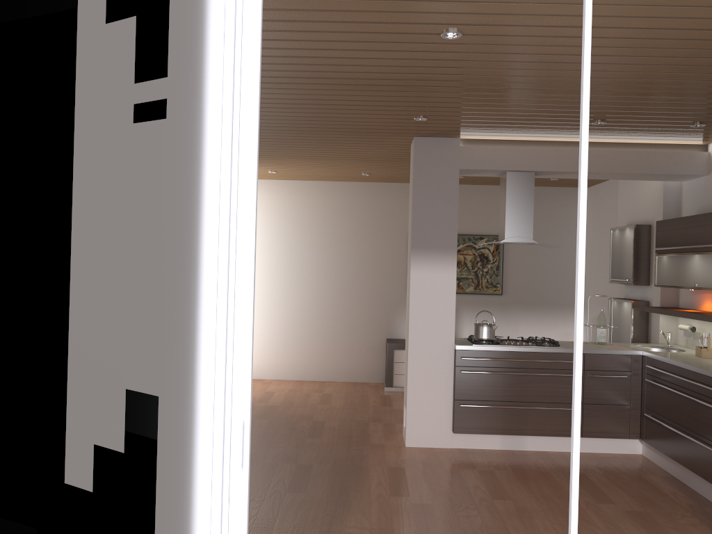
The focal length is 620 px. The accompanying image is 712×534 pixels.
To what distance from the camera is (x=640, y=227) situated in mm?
6054

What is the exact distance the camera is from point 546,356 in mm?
5269

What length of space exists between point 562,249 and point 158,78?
23.6ft

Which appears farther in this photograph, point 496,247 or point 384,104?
point 496,247

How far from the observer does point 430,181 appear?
537cm

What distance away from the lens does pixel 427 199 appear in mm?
5366

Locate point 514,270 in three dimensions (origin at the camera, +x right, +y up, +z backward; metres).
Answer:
(2.13, -0.05, -8.28)

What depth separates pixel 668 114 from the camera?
4385 millimetres

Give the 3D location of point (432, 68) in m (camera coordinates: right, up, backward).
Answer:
(0.44, 1.13, -3.52)

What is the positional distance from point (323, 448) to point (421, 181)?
2.45 metres

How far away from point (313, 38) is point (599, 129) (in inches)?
110

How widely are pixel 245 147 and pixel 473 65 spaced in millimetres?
1945

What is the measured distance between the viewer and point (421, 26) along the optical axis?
2.91 metres

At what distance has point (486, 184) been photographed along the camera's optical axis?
822cm

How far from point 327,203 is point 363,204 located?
49 centimetres

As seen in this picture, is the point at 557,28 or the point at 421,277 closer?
the point at 557,28

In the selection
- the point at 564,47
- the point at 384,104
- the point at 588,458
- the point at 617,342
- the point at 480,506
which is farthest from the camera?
the point at 617,342

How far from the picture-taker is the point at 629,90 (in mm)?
3834

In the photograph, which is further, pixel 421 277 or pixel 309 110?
pixel 421 277

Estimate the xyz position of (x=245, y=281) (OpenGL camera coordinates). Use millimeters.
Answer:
(-353, -45, -1961)

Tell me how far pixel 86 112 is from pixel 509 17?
1.87 meters

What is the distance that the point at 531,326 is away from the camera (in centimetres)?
828

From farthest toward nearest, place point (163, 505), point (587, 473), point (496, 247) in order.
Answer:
point (496, 247) > point (587, 473) > point (163, 505)
